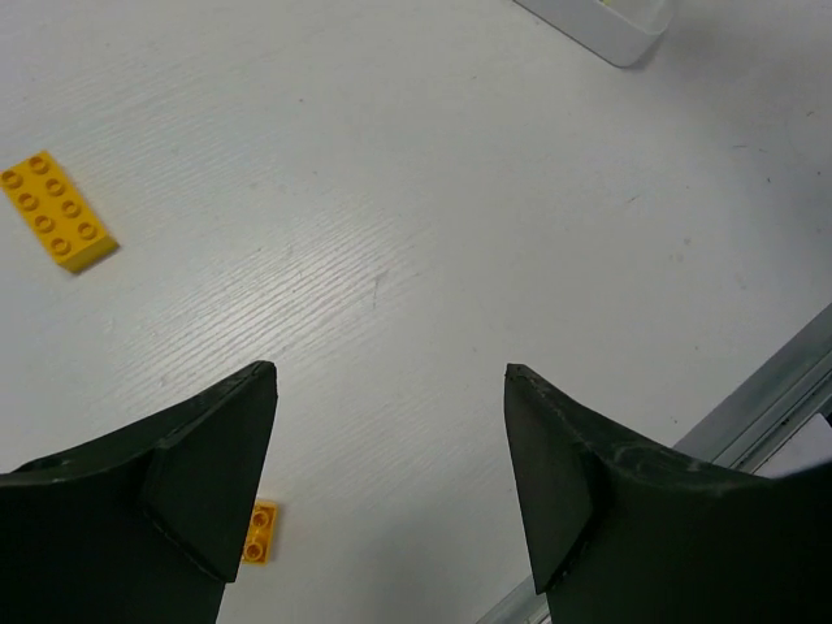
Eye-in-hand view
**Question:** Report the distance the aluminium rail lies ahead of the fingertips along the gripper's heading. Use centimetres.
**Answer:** 12.5

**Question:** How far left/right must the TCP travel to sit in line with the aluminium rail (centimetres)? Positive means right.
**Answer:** 28.5

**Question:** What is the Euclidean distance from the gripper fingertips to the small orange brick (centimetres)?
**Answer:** 18.0

